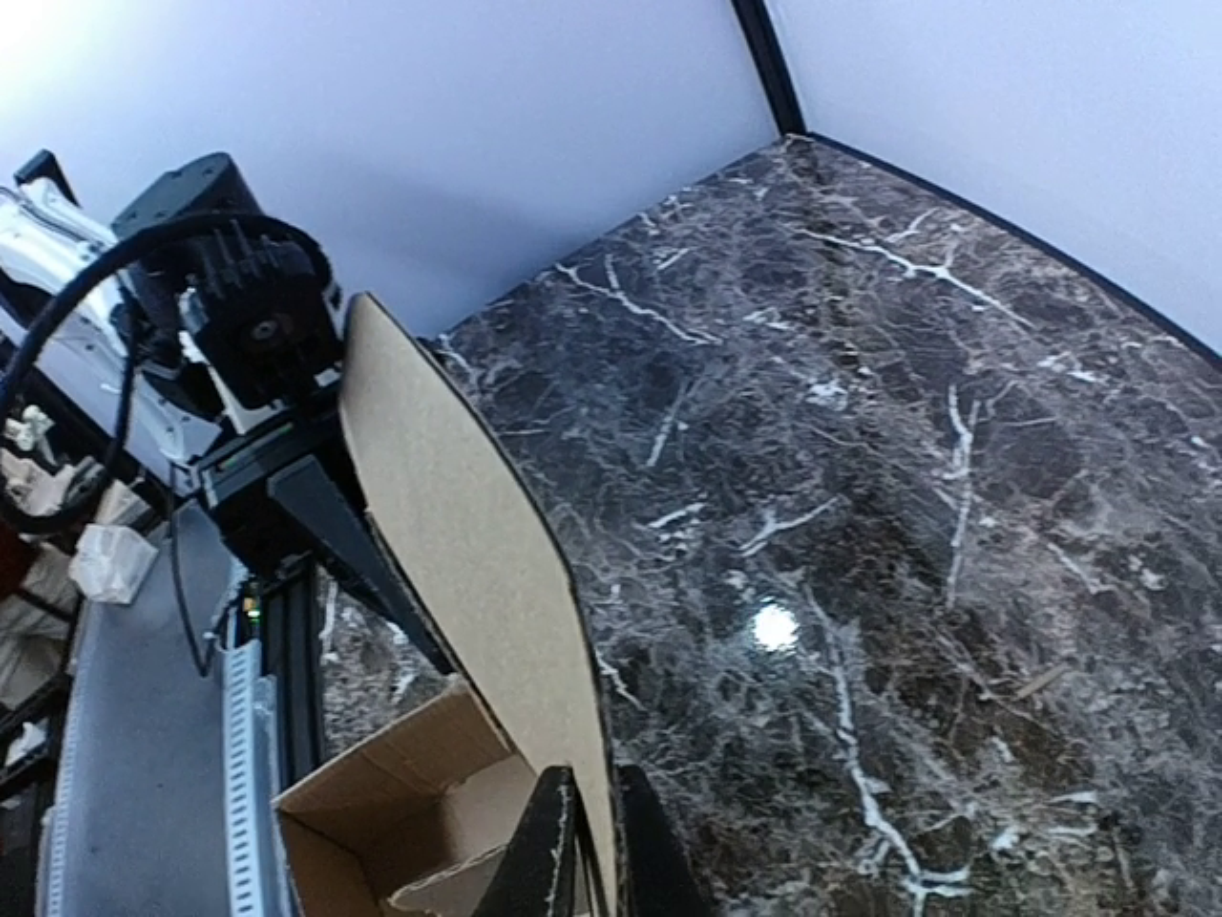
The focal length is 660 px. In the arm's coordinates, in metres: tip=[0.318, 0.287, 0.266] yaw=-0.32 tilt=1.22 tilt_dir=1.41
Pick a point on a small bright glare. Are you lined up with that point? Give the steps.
Small bright glare: at (774, 621)
Where the gripper would land if lowered vertically: (805, 886)
Offset right in the picture ≈ 0.002 m
Offset up in the picture ≈ 0.154 m
Picture right, in the arm's axes = (cos(yaw), sin(yaw)) = (cos(-0.32), sin(-0.32)) = (0.949, -0.315)
Picture up, in the arm's axes = (-sin(yaw), cos(yaw)) = (0.315, 0.949)
Move = offset right × picture right + offset up × picture up = 0.002 × (0.949, -0.315) + 0.154 × (0.315, 0.949) = (0.050, 0.146) m
Target = tip + move = (0.318, 0.287) + (0.050, 0.146) = (0.368, 0.433) m
Length of the move = √(0.050² + 0.146²) = 0.154 m
Lined up (within 0.02 m)? 0.154 ≥ 0.02, so no
